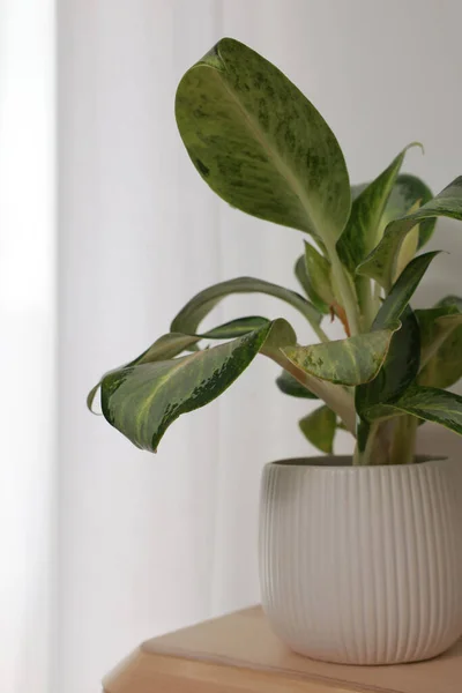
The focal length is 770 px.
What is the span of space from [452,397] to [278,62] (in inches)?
24.7

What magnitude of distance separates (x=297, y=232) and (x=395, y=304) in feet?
1.51

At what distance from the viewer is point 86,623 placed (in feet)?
3.14

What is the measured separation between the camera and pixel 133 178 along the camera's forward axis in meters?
1.02

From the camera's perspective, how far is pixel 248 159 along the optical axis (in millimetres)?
627

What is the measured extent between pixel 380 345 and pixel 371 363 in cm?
2

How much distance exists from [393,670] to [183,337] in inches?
12.2

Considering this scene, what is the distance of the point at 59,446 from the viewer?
97 centimetres

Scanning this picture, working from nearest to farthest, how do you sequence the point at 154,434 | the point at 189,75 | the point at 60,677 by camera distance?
the point at 154,434 < the point at 189,75 < the point at 60,677

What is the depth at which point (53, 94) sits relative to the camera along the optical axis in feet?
3.27

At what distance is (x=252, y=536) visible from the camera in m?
1.01

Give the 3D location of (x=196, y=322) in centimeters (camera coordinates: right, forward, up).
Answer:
(-3, 73, 2)

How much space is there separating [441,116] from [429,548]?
1.77 feet

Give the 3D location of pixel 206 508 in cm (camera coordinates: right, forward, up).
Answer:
(-3, 100, -21)

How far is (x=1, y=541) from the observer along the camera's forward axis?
934 mm

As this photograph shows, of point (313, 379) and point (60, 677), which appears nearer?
point (313, 379)

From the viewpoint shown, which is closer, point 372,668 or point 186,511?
point 372,668

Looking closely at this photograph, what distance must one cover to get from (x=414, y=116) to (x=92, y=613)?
2.39ft

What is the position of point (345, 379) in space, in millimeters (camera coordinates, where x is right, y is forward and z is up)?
(73, 489, -21)

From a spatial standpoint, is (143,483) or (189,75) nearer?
(189,75)

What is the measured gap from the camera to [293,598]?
61 centimetres

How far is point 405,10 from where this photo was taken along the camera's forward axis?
3.13 feet

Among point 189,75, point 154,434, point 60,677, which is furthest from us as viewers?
point 60,677
